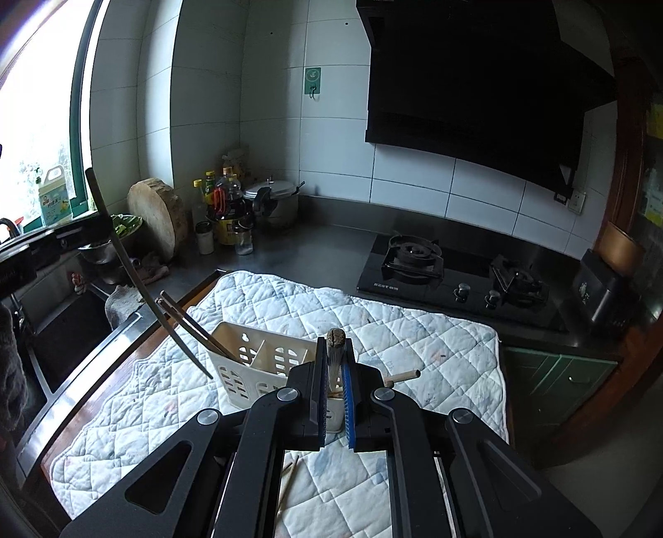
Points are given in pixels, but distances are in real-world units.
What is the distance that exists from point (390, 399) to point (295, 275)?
0.69 metres

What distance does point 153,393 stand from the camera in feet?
1.16

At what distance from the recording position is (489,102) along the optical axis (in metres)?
0.60

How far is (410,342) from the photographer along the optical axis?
1.689 ft

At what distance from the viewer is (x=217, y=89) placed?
0.77 metres

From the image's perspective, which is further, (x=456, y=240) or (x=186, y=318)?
(x=456, y=240)

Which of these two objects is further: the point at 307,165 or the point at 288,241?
the point at 307,165

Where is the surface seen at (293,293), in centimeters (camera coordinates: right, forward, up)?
(-9.3, 64.0, -2.9)

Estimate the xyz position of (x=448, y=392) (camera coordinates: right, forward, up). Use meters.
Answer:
(0.218, 0.404, -0.204)

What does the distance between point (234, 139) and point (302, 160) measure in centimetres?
35.7

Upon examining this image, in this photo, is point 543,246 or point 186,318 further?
point 543,246

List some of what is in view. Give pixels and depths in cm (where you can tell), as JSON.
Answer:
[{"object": "tall green-framed window", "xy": [46, 124]}, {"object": "quilted white cloth", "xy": [373, 323], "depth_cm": 56.1}, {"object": "glossy white wall tiles", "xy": [199, 104], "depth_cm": 72.6}]

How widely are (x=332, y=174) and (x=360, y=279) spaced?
0.53 meters

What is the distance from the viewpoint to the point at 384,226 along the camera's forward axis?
3.452ft

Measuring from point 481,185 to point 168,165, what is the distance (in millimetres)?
1210

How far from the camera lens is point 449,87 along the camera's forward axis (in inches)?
24.69

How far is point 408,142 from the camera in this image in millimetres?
810

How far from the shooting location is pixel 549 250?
0.83 m
